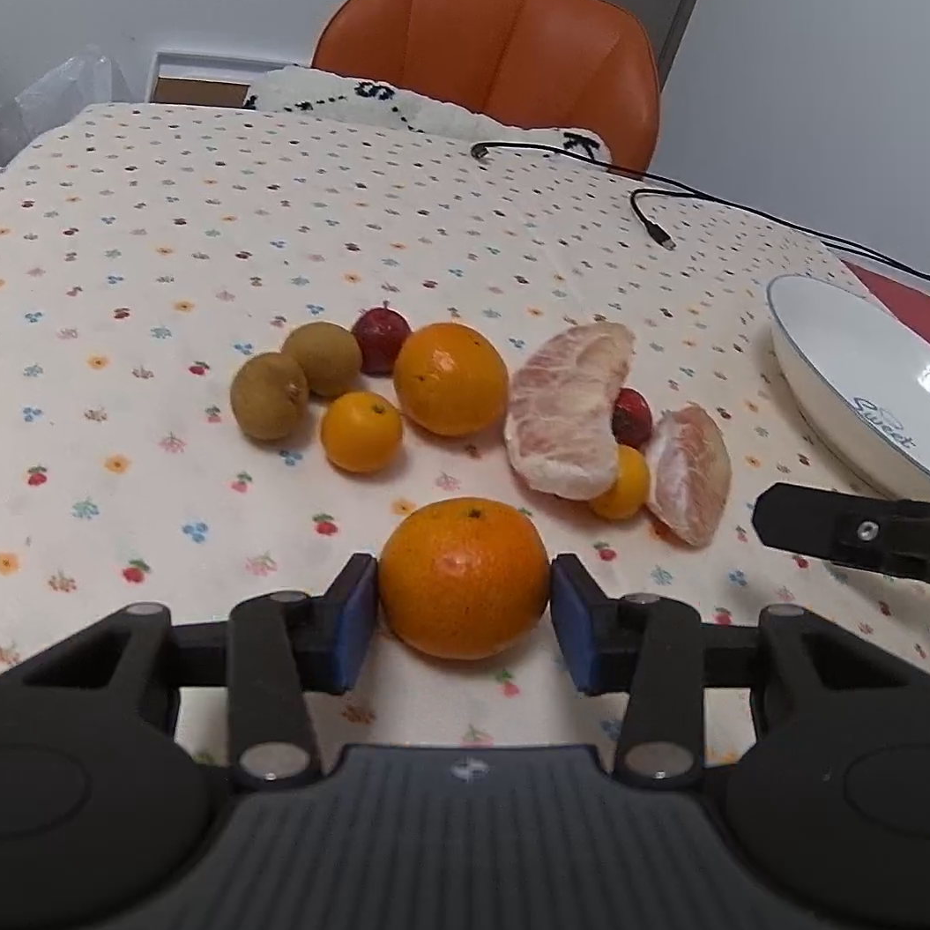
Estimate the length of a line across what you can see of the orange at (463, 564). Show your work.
True size ≈ 3.7 cm
Edge pixels: (463, 498), (463, 659)
Size in pixels = 659 − 498 = 161 px
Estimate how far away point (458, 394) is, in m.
0.211
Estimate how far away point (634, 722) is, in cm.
6.8
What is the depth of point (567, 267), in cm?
36.5
